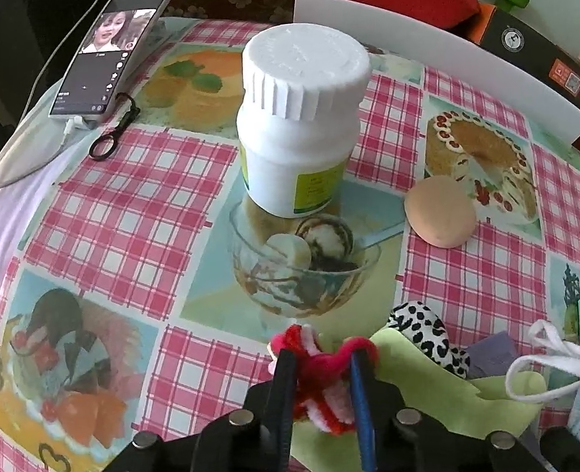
**Question:** For this image, determine the depth of point (74,197). Round it.
**Answer:** 18 centimetres

**Question:** If I'm looking through this camera, how far away is point (417,396)? Round it.
**Answer:** 11 centimetres

**Question:** what is distance of point (366,411) to the camera
Round it.
**Answer:** 8 centimetres

**Question:** Which one's further back, point (227,346) or point (469,104)?
**Answer:** Point (469,104)

